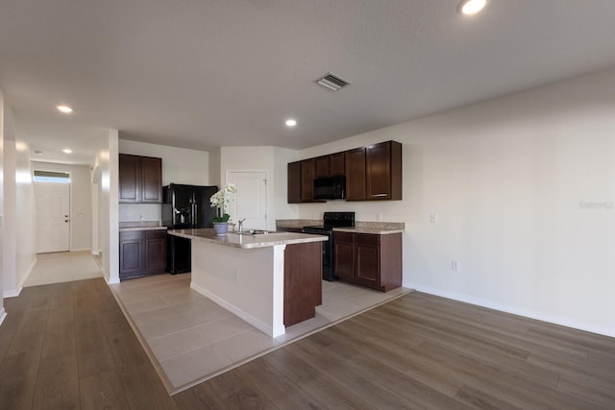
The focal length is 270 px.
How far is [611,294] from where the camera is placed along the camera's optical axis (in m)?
2.56

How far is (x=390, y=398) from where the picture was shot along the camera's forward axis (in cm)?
171

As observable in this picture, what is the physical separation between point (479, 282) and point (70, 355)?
13.9 feet

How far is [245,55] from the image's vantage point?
231cm

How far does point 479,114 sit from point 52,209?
1035 centimetres

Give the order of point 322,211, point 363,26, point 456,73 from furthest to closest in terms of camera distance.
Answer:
point 322,211
point 456,73
point 363,26

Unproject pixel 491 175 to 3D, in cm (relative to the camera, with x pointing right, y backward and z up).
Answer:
(223, -330, 36)

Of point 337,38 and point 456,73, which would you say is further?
point 456,73

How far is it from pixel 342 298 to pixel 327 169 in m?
2.38

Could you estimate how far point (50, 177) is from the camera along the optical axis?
7699mm

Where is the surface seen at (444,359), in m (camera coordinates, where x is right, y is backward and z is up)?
(1.08, -2.16, -1.23)

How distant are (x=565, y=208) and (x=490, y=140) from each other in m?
1.06

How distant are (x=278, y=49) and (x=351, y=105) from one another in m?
1.43

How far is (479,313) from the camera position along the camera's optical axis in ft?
10.2

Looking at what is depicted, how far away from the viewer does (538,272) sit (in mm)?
2955

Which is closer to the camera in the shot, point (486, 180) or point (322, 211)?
point (486, 180)

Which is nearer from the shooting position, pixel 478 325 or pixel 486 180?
pixel 478 325

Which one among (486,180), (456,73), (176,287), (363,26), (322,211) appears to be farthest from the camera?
(322,211)

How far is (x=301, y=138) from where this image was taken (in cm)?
510

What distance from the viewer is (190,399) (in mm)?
1683

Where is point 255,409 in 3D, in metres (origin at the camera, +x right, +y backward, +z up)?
(-0.31, -1.61, -1.21)

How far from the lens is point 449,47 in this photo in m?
2.20

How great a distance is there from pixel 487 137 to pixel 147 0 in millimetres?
3621
